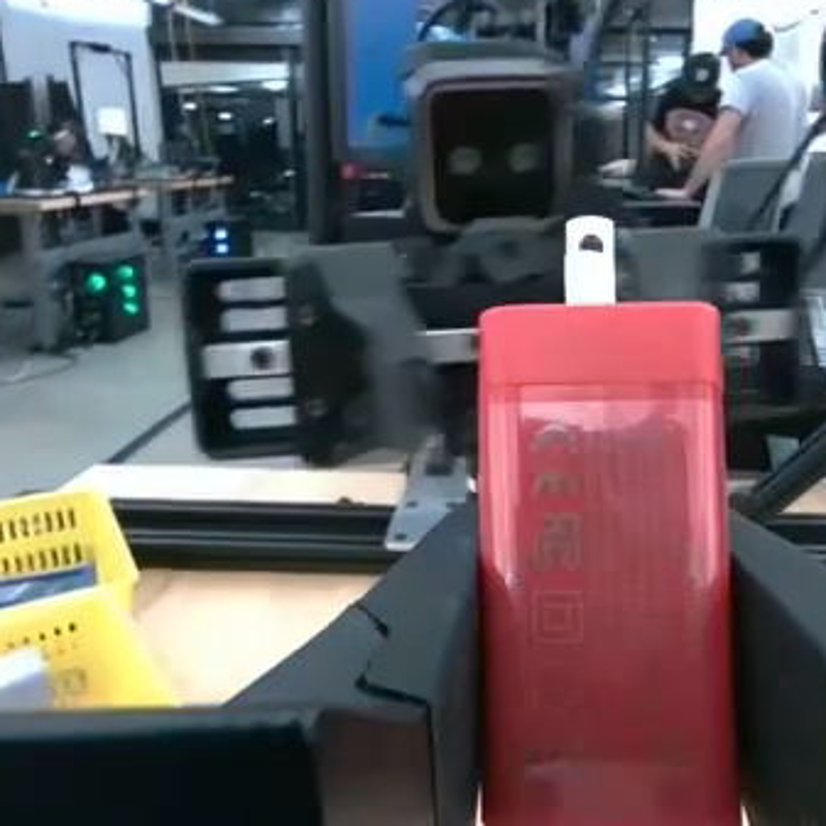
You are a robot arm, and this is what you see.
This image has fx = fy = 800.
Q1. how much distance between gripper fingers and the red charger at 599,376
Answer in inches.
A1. Approximately 1.5 inches.

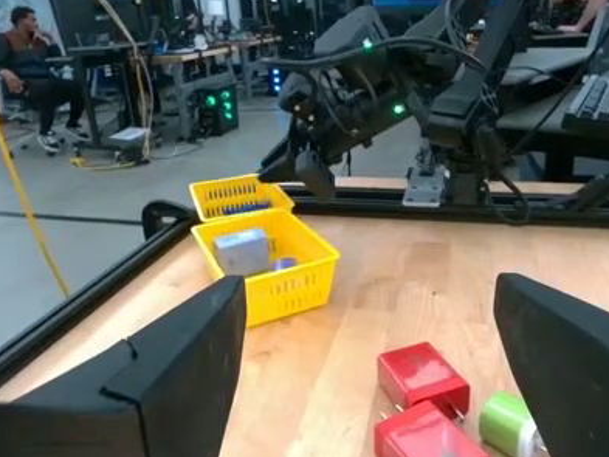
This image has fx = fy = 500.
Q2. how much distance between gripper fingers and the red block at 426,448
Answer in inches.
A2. Approximately 9.0 inches.

